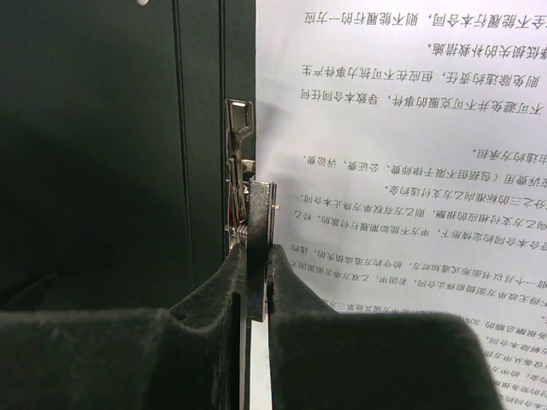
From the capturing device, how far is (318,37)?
0.124 meters

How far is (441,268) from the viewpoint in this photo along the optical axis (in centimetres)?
15.0

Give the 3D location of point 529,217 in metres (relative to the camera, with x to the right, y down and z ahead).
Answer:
(0.101, 0.004, 0.132)

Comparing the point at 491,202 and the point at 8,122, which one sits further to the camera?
the point at 8,122

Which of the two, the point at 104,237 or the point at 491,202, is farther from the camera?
the point at 104,237

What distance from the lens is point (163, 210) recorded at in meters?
0.173

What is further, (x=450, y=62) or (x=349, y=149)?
(x=349, y=149)

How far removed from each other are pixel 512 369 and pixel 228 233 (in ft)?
0.506

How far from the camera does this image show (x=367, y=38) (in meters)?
0.120

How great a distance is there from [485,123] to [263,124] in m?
0.085

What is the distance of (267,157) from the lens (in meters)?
0.148

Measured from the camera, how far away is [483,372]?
0.029 meters

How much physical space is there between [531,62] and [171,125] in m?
0.141

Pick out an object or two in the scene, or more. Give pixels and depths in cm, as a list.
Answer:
- metal spine clip [242,162]: 14.9 cm
- files [410,128]: 12.9 cm

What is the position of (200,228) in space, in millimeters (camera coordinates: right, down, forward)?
(-39, 11, 172)

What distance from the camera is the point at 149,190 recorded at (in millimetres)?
170

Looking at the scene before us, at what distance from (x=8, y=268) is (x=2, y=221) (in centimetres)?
3.8

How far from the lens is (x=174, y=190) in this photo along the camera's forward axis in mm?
166
